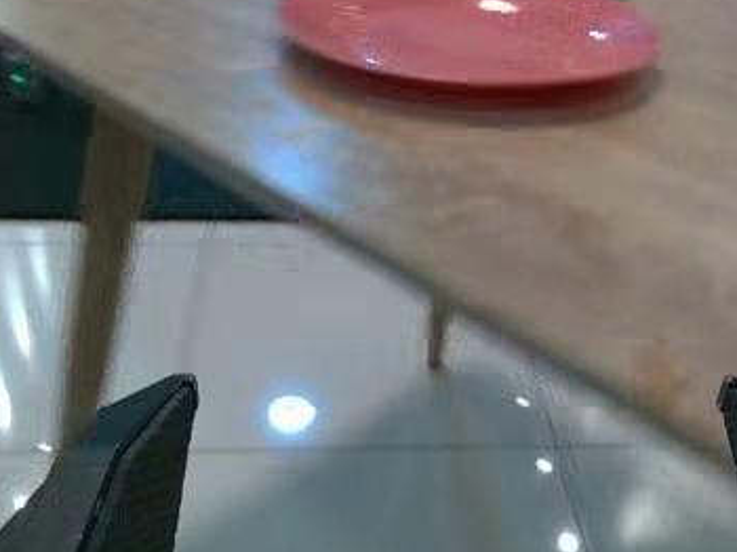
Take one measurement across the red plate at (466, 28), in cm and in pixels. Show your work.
Actual size ≈ 18.7 cm
Edge pixels: (280, 7), (654, 51)
Apparent size = √((654 - 280)² + (51 - 7)²) = 377 px
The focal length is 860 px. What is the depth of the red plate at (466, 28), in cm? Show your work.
Depth = focal length × actual size / apparent size = 860 × 18.7 / 377 = 42.7 cm
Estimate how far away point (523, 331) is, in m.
0.237
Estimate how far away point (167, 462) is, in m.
0.094
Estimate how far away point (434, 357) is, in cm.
122.4
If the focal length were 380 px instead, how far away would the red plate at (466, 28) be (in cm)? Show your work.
Depth = focal length × actual size / apparent size = 380 × 18.7 / 377 = 18.8 cm
